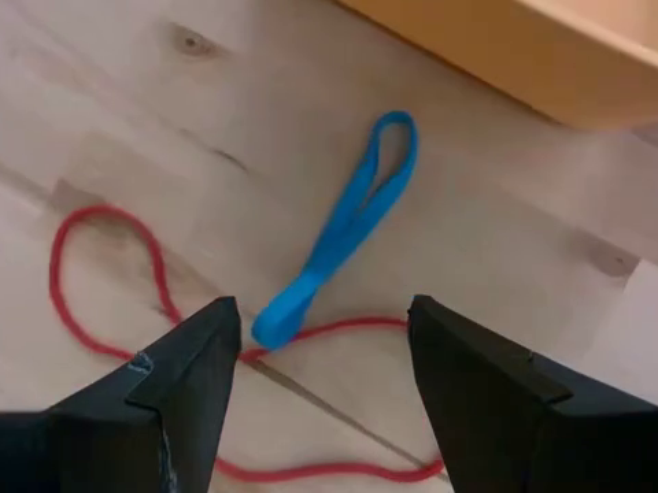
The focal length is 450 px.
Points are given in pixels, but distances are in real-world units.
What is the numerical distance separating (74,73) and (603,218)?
177 mm

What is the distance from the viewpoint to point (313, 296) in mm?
140

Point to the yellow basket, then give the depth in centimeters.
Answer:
(565,56), 9.5 centimeters

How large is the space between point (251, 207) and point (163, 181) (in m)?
0.03

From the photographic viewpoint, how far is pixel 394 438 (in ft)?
0.46

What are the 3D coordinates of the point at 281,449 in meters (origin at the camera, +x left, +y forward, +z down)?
(0.015, 0.142, 0.065)

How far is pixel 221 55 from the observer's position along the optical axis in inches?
5.66

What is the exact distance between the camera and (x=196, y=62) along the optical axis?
0.14 metres

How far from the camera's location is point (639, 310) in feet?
0.45

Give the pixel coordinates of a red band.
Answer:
(128, 293)

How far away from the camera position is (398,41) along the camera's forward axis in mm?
142

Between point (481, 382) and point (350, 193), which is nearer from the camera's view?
point (481, 382)

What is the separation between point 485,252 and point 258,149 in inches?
3.06

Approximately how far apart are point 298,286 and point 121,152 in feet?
0.25

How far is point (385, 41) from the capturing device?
0.465 feet

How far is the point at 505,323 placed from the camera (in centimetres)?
14.0

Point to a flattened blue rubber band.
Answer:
(335, 233)

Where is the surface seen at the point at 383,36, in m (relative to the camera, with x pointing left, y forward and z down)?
(-0.017, 0.142, -0.066)
